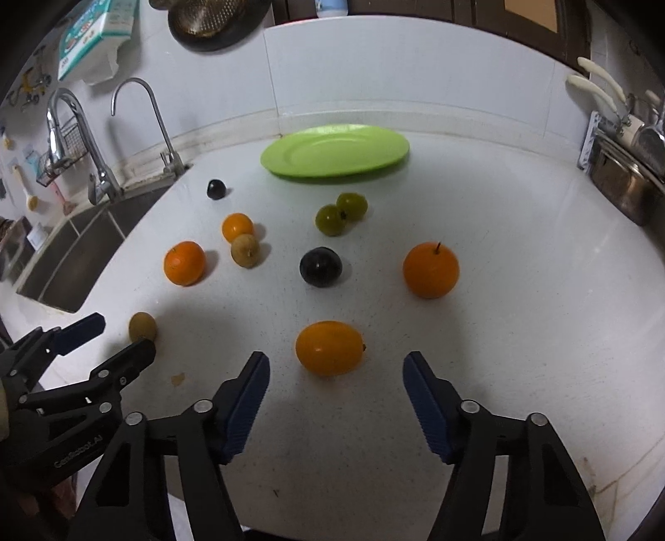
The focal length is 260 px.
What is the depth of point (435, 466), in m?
0.106
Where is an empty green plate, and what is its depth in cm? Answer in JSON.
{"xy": [334, 150], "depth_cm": 35.5}
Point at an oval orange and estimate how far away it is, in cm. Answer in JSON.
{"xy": [328, 348], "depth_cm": 13.1}
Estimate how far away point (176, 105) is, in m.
0.389
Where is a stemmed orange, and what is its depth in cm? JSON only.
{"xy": [432, 271], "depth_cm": 15.6}
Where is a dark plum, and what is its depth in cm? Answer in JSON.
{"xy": [320, 266], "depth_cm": 17.6}
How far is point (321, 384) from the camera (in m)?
0.145
